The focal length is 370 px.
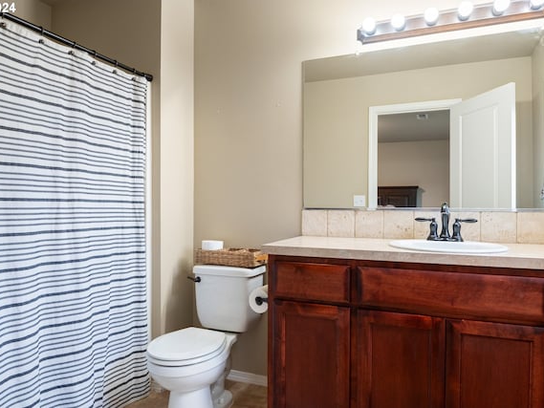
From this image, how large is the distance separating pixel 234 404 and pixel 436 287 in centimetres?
136

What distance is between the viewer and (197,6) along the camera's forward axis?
252 cm

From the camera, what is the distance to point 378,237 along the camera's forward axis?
6.74ft

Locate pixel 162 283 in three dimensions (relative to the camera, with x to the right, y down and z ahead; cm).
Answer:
(-67, 48, 229)

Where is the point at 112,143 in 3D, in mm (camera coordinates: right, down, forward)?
(-858, -324, 2025)

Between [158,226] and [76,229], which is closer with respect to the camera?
[76,229]

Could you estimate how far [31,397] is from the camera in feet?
5.15

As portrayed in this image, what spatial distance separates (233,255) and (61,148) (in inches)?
40.3

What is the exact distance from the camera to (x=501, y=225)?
1.85m

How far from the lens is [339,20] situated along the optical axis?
2.15 m

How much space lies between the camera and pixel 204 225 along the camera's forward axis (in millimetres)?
2510

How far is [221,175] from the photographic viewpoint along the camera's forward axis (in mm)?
2457

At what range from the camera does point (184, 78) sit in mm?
2467

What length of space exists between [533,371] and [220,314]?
1.48 meters

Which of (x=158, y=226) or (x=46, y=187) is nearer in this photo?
(x=46, y=187)

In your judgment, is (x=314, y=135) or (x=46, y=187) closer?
(x=46, y=187)

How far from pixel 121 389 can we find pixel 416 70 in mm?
2368

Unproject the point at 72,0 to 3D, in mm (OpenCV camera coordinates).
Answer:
(-1376, -1403, 2600)

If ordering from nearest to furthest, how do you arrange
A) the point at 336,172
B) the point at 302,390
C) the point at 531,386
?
the point at 531,386 → the point at 302,390 → the point at 336,172

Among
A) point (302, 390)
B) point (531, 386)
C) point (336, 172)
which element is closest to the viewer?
point (531, 386)

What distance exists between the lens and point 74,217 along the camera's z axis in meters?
1.79

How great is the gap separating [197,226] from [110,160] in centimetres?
74

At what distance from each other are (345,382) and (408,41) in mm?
1746
